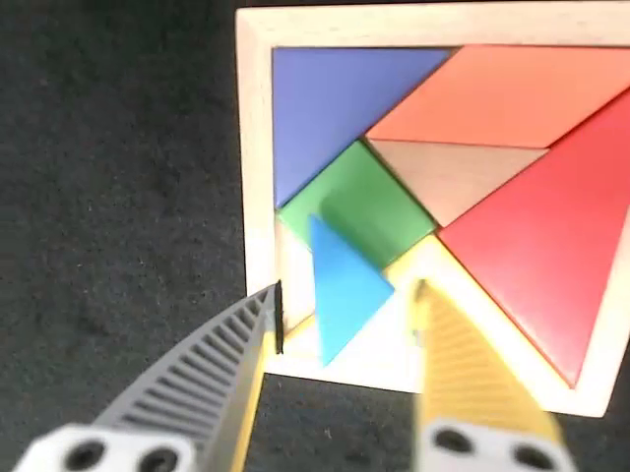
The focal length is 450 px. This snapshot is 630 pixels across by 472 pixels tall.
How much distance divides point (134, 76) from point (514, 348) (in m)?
0.146

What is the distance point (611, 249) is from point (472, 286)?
0.038 meters

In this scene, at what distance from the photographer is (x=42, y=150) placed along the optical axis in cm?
15.6

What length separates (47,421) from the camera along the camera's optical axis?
206 millimetres

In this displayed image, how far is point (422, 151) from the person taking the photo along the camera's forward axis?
0.128 m

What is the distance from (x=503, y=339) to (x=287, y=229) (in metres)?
0.076

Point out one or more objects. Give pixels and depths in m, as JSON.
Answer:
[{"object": "green square", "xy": [359, 206], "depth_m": 0.136}, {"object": "dark-blue triangle", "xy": [335, 109], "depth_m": 0.128}, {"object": "tan triangle", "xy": [453, 172], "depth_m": 0.128}, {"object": "tray", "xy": [254, 147], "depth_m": 0.138}, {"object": "light-blue triangle", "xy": [345, 285], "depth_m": 0.125}, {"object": "big red triangle", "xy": [551, 247], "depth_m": 0.127}]

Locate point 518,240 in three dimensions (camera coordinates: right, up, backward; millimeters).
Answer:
(61, -3, -128)

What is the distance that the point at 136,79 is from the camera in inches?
5.52

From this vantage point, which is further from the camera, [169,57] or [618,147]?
[169,57]

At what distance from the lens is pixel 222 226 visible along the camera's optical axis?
0.501ft

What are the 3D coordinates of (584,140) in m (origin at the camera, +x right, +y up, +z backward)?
(0.072, 0.023, -0.116)

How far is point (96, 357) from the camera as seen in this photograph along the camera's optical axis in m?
0.186

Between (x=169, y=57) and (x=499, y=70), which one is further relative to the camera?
(x=169, y=57)

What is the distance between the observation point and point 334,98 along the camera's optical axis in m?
0.127

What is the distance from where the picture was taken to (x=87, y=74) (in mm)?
143

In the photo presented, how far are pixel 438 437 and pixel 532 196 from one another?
0.077m

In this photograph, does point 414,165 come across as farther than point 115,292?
No
